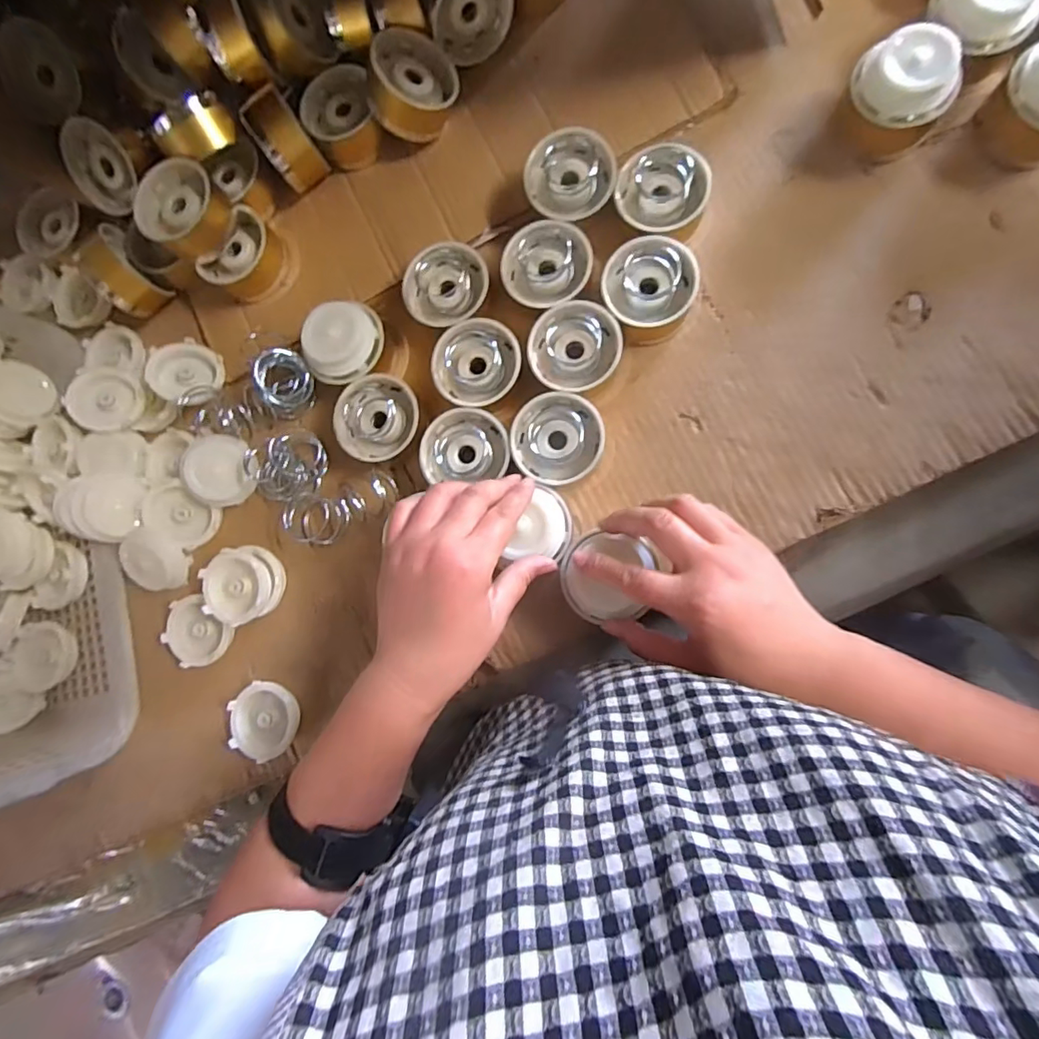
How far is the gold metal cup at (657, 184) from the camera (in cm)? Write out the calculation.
Opposite edges: (614, 190), (711, 190)
True size ≈ 7.2 cm
Apparent size = 711 - 614 = 97 px
Focal length ≈ 530 px
Depth = focal length * true size / apparent size = 530 * 7.2 / 97 = 39.3 cm
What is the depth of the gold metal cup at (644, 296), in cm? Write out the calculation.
Opposite edges: (650, 235), (650, 344)
True size ≈ 8.0 cm
Apparent size = 344 - 235 = 109 px
Depth = focal length * true size / apparent size = 530 * 8.0 / 109 = 38.9 cm
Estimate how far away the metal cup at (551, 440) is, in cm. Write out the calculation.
Opposite edges: (509, 439), (605, 439)
True size ≈ 7.2 cm
Apparent size = 605 - 509 = 96 px
Depth = focal length * true size / apparent size = 530 * 7.2 / 96 = 39.8 cm
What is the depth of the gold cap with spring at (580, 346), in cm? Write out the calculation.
Opposite edges: (525, 347), (624, 346)
True size ≈ 7.4 cm
Apparent size = sqrt((624 - 525)^2 + (347 - 346)^2) = 99 px
Depth = focal length * true size / apparent size = 530 * 7.4 / 99 = 39.6 cm
